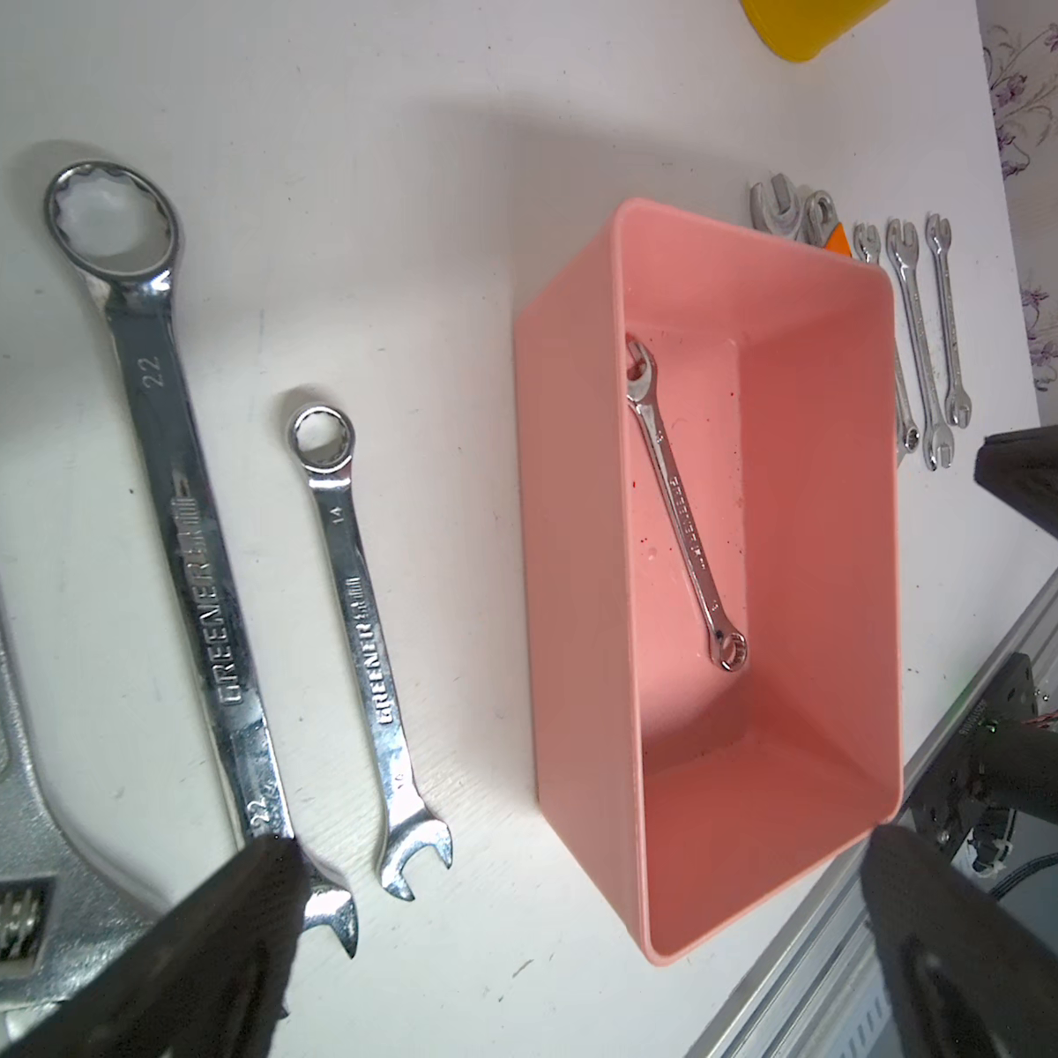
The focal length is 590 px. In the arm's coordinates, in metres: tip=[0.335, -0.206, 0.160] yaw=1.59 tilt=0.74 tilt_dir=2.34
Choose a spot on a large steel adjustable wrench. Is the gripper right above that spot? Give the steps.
Large steel adjustable wrench: pixel (31, 920)
Where the gripper would land: (370, 673)
Offset right in the image ≈ -0.091 m
Offset up in the image ≈ -0.050 m
Image right, in the arm's axes = (cos(yaw), sin(yaw)) = (cos(1.59), sin(1.59)) = (-0.019, 1.000)
Image up, in the arm's axes = (-sin(yaw), cos(yaw)) = (-1.000, -0.019)
Move = offset right · image right + offset up · image up = -0.091 · (-0.019, 1.000) + (-0.050) · (-1.000, -0.019) = (0.052, -0.090) m
New position = tip + move = (0.335, -0.206) + (0.052, -0.090) = (0.387, -0.296) m
Distance to move = √(0.052² + (-0.090)²) = 0.104 m
Lined up (within 0.02 m)? 0.104 ≥ 0.02, so no
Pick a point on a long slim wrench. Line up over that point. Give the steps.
Long slim wrench: pixel (413, 831)
Where the gripper would land: (370, 673)
Offset right in the image ≈ 0.016 m
Offset up in the image ≈ -0.059 m
Image right, in the arm's axes = (cos(yaw), sin(yaw)) = (cos(1.59), sin(1.59)) = (-0.019, 1.000)
Image up, in the arm's axes = (-sin(yaw), cos(yaw)) = (-1.000, -0.019)
Move = offset right · image right + offset up · image up = 0.016 · (-0.019, 1.000) + (-0.059) · (-1.000, -0.019) = (0.059, 0.017) m
New position = tip + move = (0.335, -0.206) + (0.059, 0.017) = (0.394, -0.189) m
Distance to move = √(0.059² + 0.017²) = 0.061 m
Lined up already (within 0.02 m)? 0.061 ≥ 0.02, so no
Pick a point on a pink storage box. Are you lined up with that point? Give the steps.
Pink storage box: pixel (713, 777)
Where the gripper would land: (370, 673)
Offset right in the image ≈ 0.165 m
Offset up in the image ≈ -0.069 m
Image right, in the arm's axes = (cos(yaw), sin(yaw)) = (cos(1.59), sin(1.59)) = (-0.019, 1.000)
Image up, in the arm's axes = (-sin(yaw), cos(yaw)) = (-1.000, -0.019)
Move = offset right · image right + offset up · image up = 0.165 · (-0.019, 1.000) + (-0.069) · (-1.000, -0.019) = (0.066, 0.166) m
New position = tip + move = (0.335, -0.206) + (0.066, 0.166) = (0.401, -0.040) m
Distance to move = √(0.066² + 0.166²) = 0.179 m
Lined up (within 0.02 m)? 0.179 ≥ 0.02, so no
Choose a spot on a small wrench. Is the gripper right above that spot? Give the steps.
Small wrench: pixel (725, 641)
Where the gripper would land: (370, 673)
Offset right in the image ≈ 0.182 m
Offset up in the image ≈ -0.008 m (measured parallel to the ground, though from here the point appears above the landing spot)
Image right, in the arm's axes = (cos(yaw), sin(yaw)) = (cos(1.59), sin(1.59)) = (-0.019, 1.000)
Image up, in the arm's axes = (-sin(yaw), cos(yaw)) = (-1.000, -0.019)
Move = offset right · image right + offset up · image up = 0.182 · (-0.019, 1.000) + (-0.008) · (-1.000, -0.019) = (0.005, 0.182) m
New position = tip + move = (0.335, -0.206) + (0.005, 0.182) = (0.340, -0.024) m
Distance to move = √(0.005² + 0.182²) = 0.182 m
Lined up (within 0.02 m)? 0.182 ≥ 0.02, so no
